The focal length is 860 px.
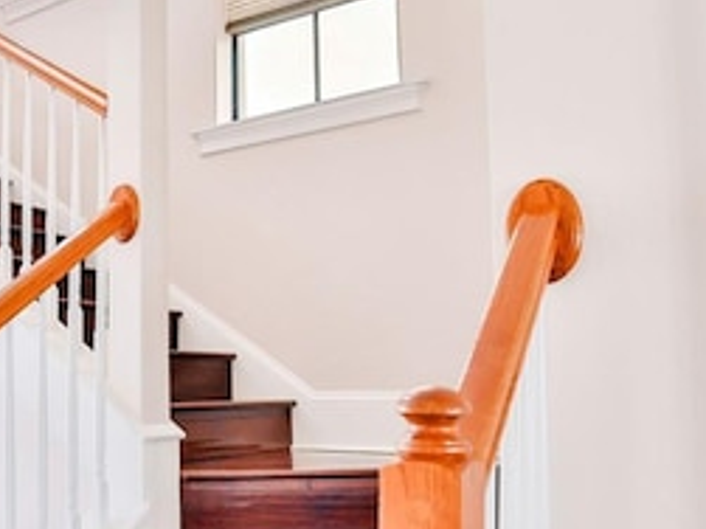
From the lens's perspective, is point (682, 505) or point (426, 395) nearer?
point (426, 395)

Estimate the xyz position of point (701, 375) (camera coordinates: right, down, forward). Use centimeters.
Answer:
(53, 19, 153)

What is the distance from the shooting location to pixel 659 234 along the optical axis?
1585 mm

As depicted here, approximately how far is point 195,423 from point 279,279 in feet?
2.61

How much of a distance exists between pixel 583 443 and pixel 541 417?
0.22 m

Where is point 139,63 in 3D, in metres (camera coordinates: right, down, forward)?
(-0.56, -0.52, 2.22)

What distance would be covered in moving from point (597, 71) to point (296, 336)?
71.8 inches

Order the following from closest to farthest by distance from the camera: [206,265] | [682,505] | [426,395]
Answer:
1. [426,395]
2. [682,505]
3. [206,265]

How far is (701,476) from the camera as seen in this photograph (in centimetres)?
151

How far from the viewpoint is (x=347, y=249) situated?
322 cm

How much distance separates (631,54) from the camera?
1641mm

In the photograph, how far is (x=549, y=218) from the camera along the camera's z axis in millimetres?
1509

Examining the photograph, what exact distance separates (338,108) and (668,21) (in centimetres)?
174

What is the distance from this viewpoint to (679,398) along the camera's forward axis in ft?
5.06

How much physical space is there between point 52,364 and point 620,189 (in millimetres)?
1448

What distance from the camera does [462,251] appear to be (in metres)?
3.01

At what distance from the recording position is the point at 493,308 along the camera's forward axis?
1200mm

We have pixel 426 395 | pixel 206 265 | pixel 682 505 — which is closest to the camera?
pixel 426 395

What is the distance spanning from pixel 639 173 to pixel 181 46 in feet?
8.34

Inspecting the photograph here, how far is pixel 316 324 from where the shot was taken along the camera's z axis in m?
3.23

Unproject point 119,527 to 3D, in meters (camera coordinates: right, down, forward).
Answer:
(-0.57, 0.65, 2.00)
